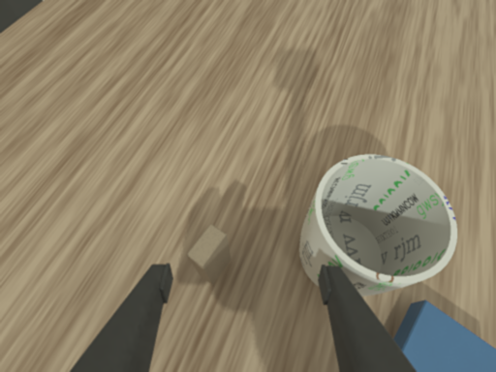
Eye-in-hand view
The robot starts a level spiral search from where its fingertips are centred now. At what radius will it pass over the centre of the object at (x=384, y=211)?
7.7 cm
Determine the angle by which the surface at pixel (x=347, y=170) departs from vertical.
1°
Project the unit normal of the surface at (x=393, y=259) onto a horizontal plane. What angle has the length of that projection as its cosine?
6°
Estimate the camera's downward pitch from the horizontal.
61°
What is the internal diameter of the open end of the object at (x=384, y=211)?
6.6 cm
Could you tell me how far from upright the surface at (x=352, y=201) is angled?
5°
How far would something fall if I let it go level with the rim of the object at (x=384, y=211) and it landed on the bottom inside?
7.4 cm
